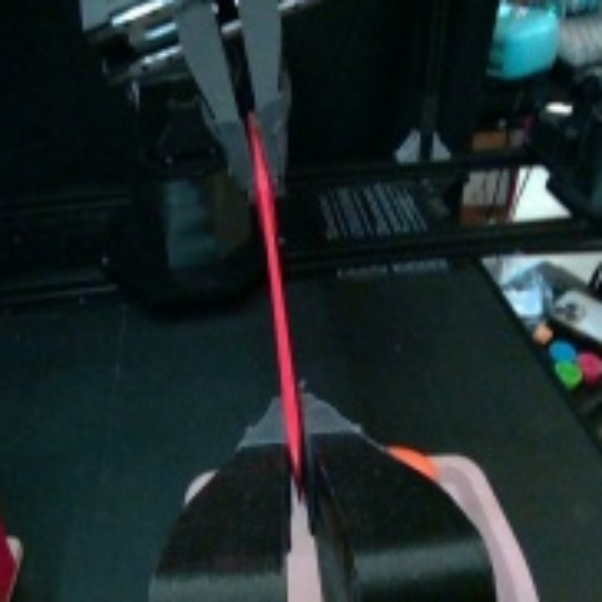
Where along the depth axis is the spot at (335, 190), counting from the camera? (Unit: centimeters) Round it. Roughly 75cm
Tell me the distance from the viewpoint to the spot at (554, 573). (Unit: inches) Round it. Roughly 14in
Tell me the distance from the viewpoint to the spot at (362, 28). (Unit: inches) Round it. Roughly 29in
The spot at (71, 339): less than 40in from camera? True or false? True
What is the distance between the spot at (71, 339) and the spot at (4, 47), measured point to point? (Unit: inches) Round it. Roughly 14in
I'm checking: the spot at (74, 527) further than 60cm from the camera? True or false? False
